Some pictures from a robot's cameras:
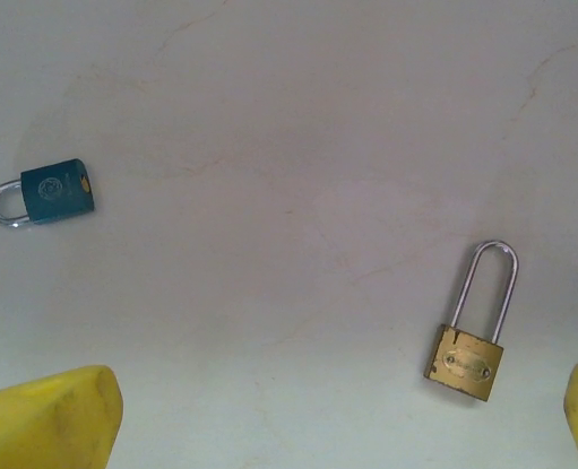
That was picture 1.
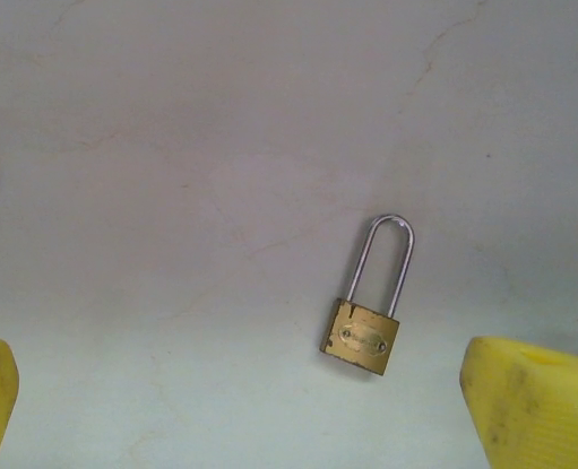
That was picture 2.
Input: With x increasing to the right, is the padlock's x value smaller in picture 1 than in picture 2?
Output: no
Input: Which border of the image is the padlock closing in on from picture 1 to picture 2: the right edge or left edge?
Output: left edge
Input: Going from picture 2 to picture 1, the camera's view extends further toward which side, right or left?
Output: left
